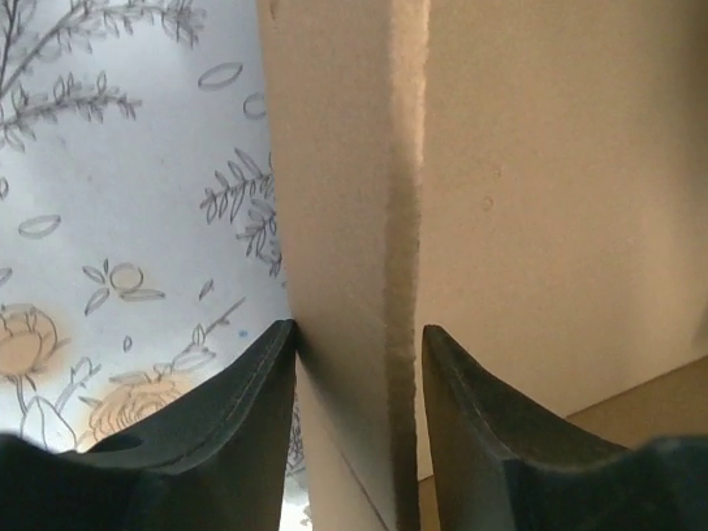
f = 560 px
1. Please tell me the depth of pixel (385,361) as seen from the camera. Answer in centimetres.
9.9cm
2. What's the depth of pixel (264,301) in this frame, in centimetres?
16.3cm
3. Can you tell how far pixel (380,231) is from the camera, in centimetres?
8.9cm
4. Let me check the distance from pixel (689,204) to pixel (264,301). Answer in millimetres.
165mm
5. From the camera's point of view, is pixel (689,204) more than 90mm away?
yes
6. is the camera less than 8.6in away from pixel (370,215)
yes
